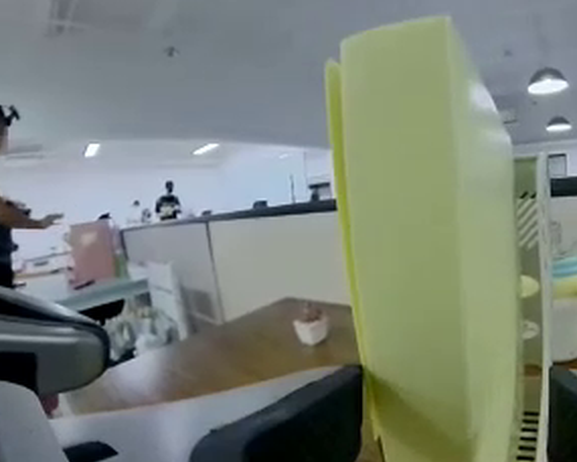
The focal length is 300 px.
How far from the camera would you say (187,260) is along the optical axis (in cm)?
167.5

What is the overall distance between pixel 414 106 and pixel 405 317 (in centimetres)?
6.4

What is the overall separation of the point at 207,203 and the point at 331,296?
512.4cm

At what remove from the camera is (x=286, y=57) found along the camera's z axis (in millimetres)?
4288

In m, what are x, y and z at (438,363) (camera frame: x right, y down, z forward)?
(0.043, 0.043, 0.084)

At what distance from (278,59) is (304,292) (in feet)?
14.035

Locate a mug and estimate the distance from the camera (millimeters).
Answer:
(575,313), 286 millimeters

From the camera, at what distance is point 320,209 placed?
854mm

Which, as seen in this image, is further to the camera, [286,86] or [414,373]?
[286,86]

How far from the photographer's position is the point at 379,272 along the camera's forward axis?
0.303ft

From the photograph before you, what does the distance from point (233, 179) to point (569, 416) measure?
19.819ft

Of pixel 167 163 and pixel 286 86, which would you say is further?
pixel 167 163

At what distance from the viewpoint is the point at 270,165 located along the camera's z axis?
606.4 centimetres

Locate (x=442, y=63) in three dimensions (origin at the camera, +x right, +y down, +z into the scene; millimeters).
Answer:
(39, -48, 72)

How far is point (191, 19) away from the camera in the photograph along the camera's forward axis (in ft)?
11.554

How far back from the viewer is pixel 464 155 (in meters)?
0.079

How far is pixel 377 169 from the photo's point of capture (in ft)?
0.290

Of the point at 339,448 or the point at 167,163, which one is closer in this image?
the point at 339,448
